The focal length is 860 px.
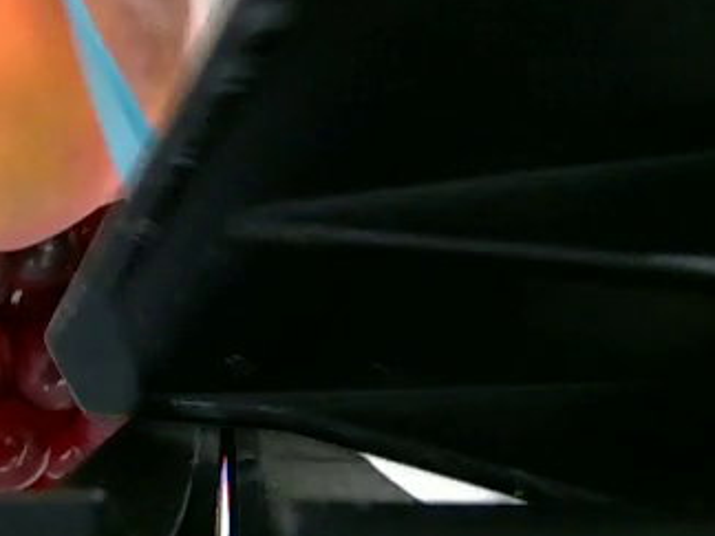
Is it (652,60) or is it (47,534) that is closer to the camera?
(47,534)

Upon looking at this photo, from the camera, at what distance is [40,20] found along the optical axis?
0.134m

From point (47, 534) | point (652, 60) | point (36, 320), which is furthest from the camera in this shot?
point (36, 320)

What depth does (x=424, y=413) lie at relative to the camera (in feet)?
0.261

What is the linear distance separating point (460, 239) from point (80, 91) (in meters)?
0.095

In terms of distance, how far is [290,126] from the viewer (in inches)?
2.56

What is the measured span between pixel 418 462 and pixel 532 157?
3.1 cm

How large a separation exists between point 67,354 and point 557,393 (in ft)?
0.157

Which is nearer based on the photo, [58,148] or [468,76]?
[468,76]

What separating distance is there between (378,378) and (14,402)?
0.449ft

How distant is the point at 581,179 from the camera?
0.210ft

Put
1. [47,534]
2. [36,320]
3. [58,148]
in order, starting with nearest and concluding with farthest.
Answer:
1. [47,534]
2. [58,148]
3. [36,320]

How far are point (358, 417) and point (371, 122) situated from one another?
0.100ft

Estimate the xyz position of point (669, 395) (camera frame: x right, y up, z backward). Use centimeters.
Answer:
(2.4, -1.0, -7.1)

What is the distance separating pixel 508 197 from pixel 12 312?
14.5 cm

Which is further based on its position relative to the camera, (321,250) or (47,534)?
(321,250)

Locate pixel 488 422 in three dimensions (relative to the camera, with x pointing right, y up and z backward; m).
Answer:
(0.011, -0.013, -0.078)

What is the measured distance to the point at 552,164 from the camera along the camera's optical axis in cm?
6.4

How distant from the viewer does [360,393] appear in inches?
3.19

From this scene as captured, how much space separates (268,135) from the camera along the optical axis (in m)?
0.066

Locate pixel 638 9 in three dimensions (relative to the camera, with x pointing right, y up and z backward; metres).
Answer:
(0.017, 0.016, -0.054)

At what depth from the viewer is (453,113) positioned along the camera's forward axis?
0.061 meters

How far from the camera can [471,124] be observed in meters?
0.062
